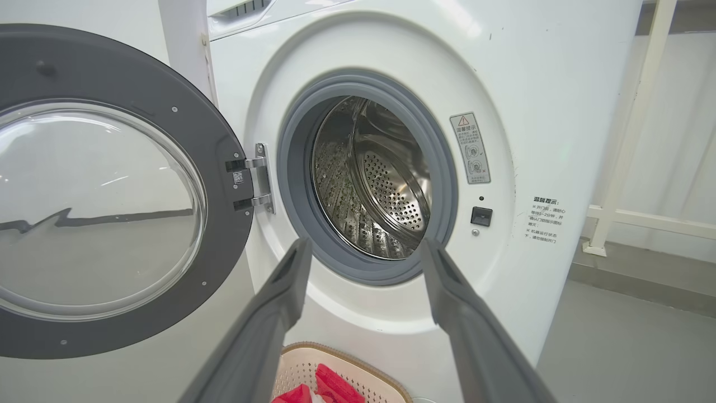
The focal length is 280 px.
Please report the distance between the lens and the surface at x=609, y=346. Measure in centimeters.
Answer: 75.0 cm
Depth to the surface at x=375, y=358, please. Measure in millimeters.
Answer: 525 mm
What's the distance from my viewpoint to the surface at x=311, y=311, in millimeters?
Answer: 595 mm
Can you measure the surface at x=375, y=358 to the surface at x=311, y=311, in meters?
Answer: 0.165 m
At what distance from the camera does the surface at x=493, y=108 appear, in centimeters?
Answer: 28.9 cm
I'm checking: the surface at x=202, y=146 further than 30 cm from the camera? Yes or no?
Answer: yes
